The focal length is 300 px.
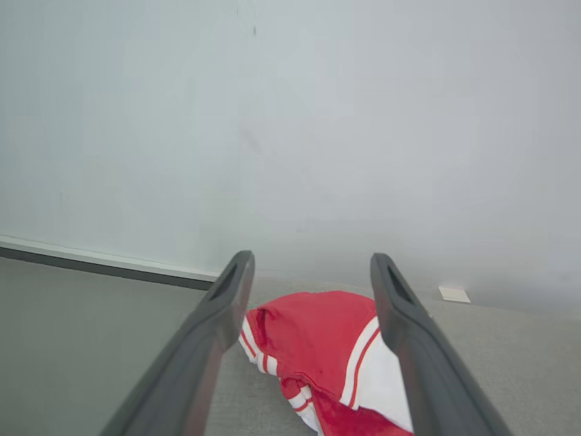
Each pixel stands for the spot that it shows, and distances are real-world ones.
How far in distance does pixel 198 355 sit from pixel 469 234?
61.3 cm

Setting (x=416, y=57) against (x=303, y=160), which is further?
(x=303, y=160)

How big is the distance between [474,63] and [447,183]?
0.186 meters

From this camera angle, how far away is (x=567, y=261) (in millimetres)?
560

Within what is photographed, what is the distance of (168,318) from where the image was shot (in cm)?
70.4

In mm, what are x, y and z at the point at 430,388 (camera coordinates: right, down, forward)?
(30, 36, 58)

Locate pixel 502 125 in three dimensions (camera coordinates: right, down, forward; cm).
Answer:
(32.2, -14.2, 43.3)

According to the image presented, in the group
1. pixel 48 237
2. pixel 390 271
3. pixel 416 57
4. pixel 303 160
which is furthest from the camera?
pixel 48 237

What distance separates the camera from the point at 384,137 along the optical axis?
0.470 metres

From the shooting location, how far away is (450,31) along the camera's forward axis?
0.379 metres

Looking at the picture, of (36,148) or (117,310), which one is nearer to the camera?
(36,148)

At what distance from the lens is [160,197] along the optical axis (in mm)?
589

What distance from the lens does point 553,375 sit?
1.133 ft

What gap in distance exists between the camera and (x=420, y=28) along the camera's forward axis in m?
0.382

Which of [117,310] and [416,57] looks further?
[117,310]

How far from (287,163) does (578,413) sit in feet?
1.751

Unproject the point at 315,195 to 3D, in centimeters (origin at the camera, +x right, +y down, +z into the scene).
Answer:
(4.5, -4.2, 54.7)

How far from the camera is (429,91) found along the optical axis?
423 millimetres

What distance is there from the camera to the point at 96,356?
604mm

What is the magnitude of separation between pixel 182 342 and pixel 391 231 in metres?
0.550

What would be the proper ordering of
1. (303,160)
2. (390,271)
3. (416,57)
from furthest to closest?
(303,160) → (416,57) → (390,271)

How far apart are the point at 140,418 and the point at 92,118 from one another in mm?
578

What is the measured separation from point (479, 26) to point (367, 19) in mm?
145
